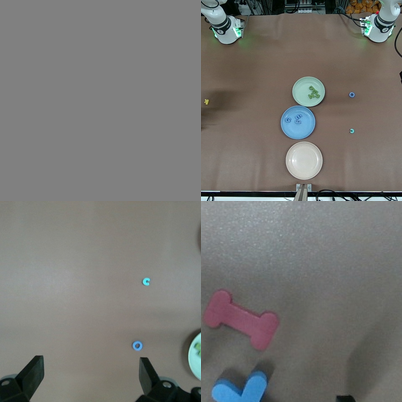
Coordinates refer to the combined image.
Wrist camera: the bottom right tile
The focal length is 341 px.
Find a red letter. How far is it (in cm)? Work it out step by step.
Pixel: (240, 319)
Edge pixels: (208, 304), (273, 335)
Size in pixels = sqrt((273 - 208)**2 + (335 - 304)**2) = 72 px
True size ~ 3.2 cm
Depth = focal length * true size / size in pixels = 341 * 3.2 / 72 = 15.2 cm
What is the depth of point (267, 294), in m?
0.157
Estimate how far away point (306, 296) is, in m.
0.157
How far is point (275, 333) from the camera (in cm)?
15.8
